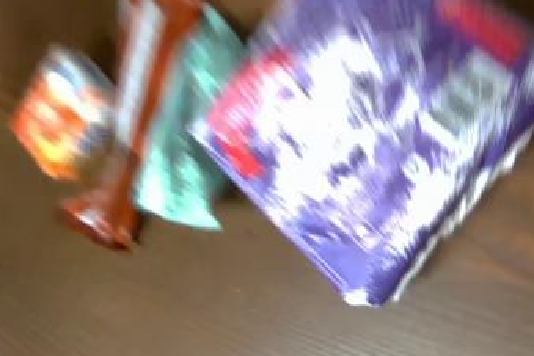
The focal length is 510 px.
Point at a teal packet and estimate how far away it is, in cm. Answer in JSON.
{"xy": [181, 179], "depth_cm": 27.3}
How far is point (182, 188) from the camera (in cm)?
27.3
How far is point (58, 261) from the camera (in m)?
0.38
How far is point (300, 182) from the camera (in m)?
0.21
